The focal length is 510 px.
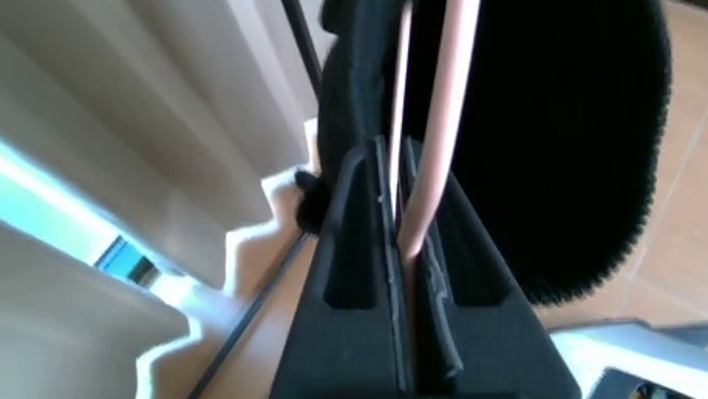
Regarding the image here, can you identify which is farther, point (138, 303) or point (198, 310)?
point (198, 310)

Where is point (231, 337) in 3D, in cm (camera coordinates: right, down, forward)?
(-28.1, 31.6, 116.3)

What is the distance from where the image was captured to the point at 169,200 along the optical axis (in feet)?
3.145

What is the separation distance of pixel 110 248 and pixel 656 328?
1.169m

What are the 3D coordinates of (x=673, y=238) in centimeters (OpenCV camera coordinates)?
(70.0, 8.6, 109.7)

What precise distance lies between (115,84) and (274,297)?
24.54 inches

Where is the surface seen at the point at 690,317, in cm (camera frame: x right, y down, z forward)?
(68.7, 24.2, 102.6)

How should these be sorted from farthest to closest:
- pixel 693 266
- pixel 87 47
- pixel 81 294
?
pixel 693 266 > pixel 81 294 > pixel 87 47

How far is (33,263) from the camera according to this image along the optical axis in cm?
75.9

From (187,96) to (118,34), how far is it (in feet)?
0.657

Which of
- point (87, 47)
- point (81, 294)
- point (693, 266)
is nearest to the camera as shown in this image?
point (87, 47)

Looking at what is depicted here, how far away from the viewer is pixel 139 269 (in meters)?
1.237

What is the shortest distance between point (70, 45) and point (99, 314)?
51.5cm

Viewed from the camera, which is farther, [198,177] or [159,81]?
[198,177]

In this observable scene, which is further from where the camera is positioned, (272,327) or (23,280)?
(272,327)

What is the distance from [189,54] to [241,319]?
61.8 centimetres

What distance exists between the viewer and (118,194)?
2.634ft

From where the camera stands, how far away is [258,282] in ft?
3.969

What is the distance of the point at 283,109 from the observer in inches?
43.39

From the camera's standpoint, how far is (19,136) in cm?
61.0

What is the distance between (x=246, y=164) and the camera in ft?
3.803

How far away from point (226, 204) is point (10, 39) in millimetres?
574

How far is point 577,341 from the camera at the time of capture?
0.815 meters
